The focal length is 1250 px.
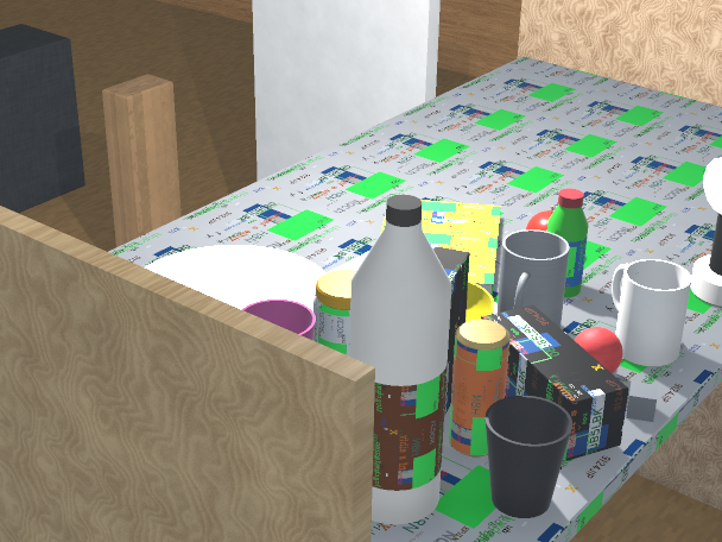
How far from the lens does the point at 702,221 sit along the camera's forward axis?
1735 millimetres

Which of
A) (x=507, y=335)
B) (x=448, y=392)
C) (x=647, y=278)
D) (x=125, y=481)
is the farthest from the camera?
(x=647, y=278)

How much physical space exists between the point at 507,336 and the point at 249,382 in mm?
438

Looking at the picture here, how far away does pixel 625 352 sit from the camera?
140.7 centimetres

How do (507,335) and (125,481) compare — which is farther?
(507,335)

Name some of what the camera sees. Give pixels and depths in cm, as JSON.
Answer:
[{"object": "can", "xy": [476, 382], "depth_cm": 119.9}, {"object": "cup", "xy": [524, 464], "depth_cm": 112.7}, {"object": "block", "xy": [641, 401], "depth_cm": 130.0}, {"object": "mug", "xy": [533, 275], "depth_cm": 139.7}]

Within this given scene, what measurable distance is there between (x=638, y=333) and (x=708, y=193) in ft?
0.743

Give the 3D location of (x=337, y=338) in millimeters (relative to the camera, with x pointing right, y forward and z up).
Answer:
(-24, 1289, -69)

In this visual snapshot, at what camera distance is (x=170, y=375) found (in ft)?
2.847

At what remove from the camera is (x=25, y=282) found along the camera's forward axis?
938 mm

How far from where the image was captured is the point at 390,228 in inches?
41.28

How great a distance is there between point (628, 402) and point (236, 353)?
617mm

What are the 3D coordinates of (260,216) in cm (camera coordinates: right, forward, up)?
(-13.8, 172.5, 7.4)

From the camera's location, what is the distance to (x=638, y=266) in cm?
141.5

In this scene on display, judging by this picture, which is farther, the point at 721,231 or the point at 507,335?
the point at 721,231

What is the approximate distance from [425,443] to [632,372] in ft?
1.204

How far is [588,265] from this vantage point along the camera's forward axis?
1.615 m

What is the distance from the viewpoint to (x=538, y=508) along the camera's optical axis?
3.817 ft
